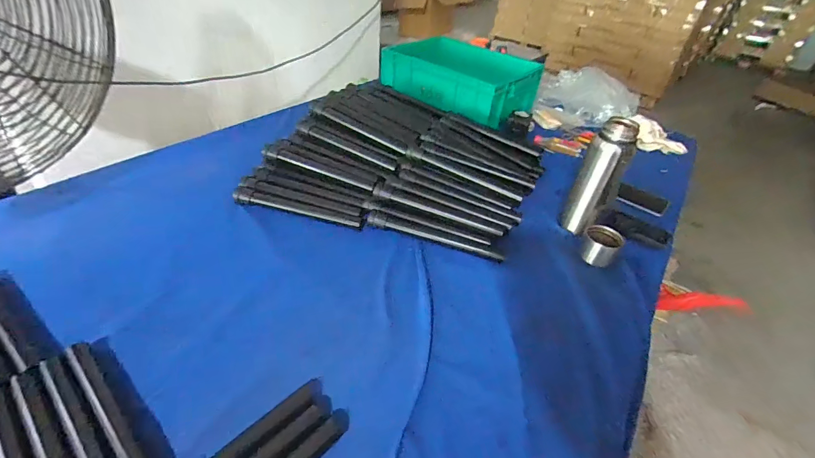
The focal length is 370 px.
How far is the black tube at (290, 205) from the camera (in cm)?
68.5
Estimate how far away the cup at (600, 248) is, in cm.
66.6
